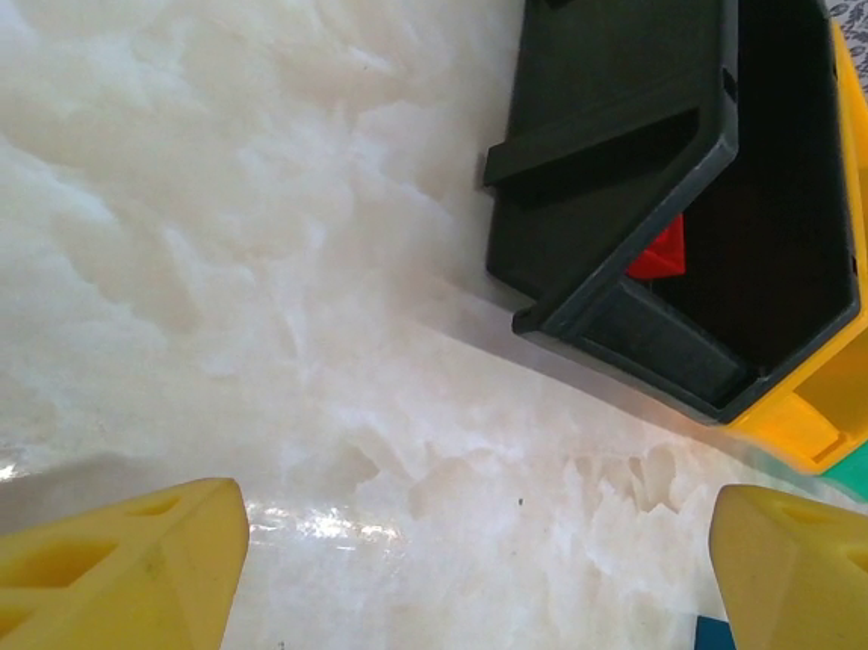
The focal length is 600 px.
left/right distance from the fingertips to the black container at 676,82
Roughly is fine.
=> 0.05 m right
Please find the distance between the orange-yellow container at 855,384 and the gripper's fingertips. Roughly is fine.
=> ~0.28 m
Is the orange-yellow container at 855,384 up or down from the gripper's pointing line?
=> down
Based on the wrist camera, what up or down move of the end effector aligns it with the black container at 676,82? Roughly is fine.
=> 0.06 m up
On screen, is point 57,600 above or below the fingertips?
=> below
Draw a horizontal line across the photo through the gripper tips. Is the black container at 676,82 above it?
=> yes
